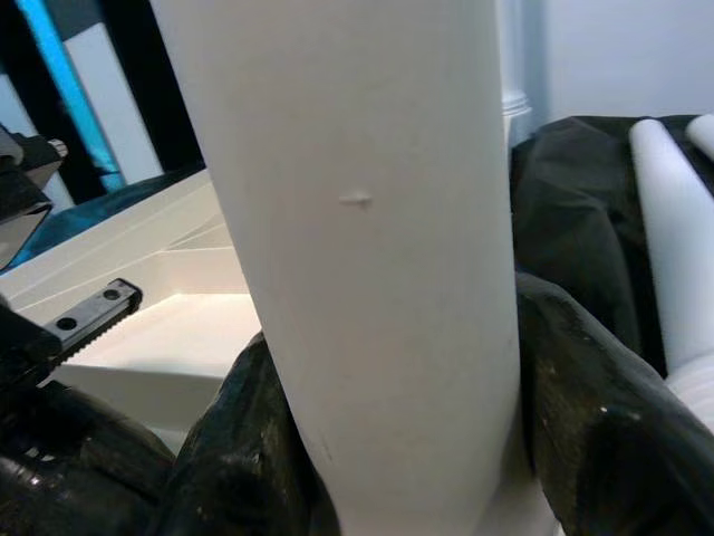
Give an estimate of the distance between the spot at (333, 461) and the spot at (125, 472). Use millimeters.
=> 89 millimeters
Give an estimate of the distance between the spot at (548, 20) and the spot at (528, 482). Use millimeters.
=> 650 millimeters
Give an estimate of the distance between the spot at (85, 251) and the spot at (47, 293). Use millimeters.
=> 43 millimeters
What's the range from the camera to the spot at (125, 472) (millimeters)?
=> 121 millimeters
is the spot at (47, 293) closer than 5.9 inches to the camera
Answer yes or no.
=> no
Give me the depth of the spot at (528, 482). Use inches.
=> 3 inches
